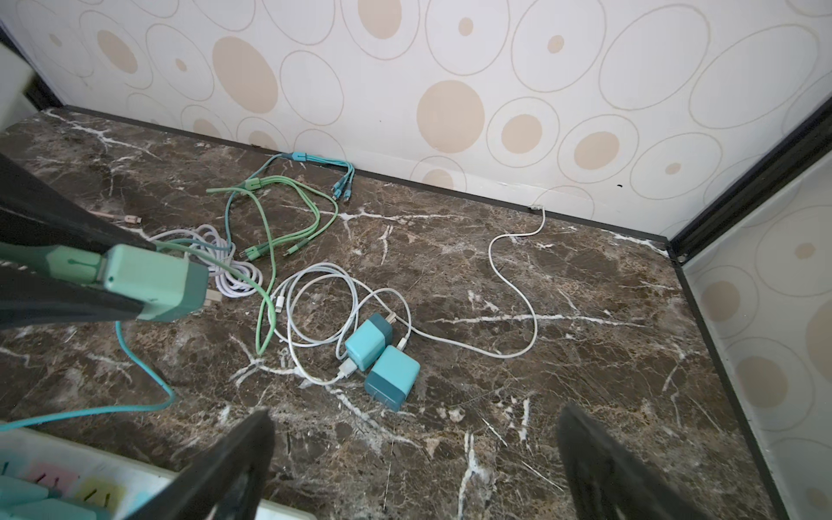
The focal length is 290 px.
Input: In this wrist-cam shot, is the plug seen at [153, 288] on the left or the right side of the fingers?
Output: Left
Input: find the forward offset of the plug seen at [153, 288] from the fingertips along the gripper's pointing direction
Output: 6.9 cm
